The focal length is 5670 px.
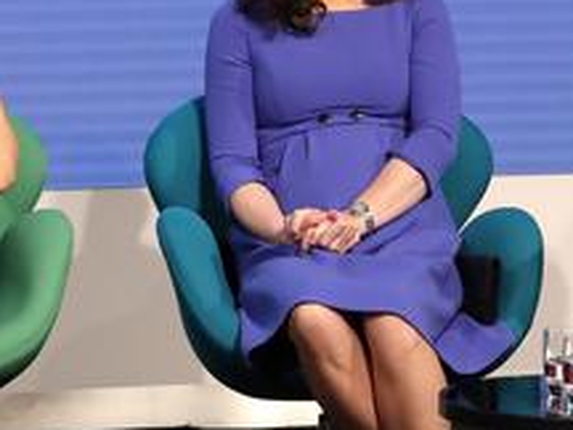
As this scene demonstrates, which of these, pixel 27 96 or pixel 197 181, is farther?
pixel 27 96

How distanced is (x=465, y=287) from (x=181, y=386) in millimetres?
2937

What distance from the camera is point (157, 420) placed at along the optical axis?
13.8m

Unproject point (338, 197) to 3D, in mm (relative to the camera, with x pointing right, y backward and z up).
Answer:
(97, -10686, 32)

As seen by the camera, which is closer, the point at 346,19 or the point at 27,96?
the point at 346,19

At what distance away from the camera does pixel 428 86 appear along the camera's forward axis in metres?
10.8

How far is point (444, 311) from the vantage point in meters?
10.4

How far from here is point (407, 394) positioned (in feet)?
32.9

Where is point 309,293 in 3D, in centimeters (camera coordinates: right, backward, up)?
(4, -1017, -14)

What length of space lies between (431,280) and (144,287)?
3.19 m

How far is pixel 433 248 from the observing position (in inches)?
418

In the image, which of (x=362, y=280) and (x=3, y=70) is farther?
(x=3, y=70)

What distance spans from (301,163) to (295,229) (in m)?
0.42

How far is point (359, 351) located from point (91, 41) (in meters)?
3.23

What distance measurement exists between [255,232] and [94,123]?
2848 millimetres

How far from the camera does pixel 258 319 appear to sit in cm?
1039

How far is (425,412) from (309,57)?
1.03 metres

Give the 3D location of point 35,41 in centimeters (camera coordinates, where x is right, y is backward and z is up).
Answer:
(-59, -1324, 41)

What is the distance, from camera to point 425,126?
1077cm

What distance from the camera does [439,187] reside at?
11.1m

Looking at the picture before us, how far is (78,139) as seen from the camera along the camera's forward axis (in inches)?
526
